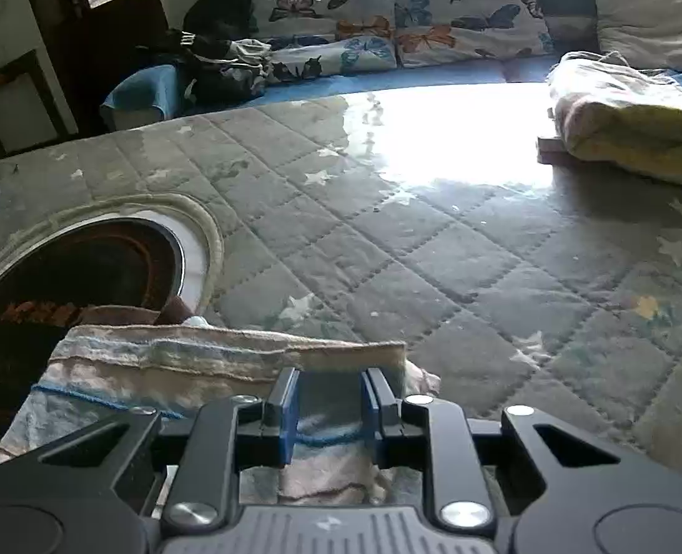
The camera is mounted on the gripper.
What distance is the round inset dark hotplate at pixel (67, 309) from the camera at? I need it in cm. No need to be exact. 31cm
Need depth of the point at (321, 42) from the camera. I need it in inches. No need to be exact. 62in
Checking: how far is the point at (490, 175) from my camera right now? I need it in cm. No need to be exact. 33cm
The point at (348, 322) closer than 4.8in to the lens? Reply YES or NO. NO
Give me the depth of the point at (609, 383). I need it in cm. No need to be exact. 18cm
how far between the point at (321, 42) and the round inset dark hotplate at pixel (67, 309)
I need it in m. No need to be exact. 1.57m
